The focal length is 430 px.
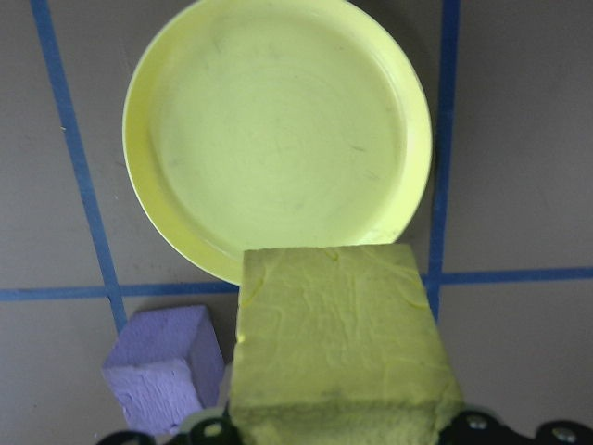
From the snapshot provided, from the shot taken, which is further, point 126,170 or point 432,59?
point 126,170

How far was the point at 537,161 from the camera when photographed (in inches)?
11.22

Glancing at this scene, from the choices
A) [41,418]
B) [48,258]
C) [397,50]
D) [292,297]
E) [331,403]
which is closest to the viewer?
[331,403]

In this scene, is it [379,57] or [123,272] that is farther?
[123,272]

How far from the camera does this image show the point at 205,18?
0.250m

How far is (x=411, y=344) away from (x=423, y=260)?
8.01 inches

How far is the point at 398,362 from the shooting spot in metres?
0.115

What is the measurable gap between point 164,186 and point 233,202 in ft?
0.152

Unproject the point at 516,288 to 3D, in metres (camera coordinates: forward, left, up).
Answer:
(0.323, -0.163, -0.050)

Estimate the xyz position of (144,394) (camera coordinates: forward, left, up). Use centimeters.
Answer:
(28.9, 10.5, -11.6)

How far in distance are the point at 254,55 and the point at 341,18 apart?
55 mm

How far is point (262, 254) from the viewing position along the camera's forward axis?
154 mm

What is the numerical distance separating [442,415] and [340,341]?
0.032 m

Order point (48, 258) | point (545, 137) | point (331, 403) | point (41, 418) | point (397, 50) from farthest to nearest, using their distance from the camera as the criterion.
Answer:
1. point (41, 418)
2. point (48, 258)
3. point (545, 137)
4. point (397, 50)
5. point (331, 403)

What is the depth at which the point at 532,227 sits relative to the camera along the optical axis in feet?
0.997

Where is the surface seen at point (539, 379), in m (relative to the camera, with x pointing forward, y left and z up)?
(0.357, -0.200, -0.132)

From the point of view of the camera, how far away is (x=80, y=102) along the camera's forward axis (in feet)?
0.892

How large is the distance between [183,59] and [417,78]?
0.140 meters

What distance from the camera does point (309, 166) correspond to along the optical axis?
0.284 meters

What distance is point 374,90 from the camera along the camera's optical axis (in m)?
0.262

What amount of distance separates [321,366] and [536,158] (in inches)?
9.47

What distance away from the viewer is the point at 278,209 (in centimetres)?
29.5

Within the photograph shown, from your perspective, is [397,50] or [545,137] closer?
[397,50]
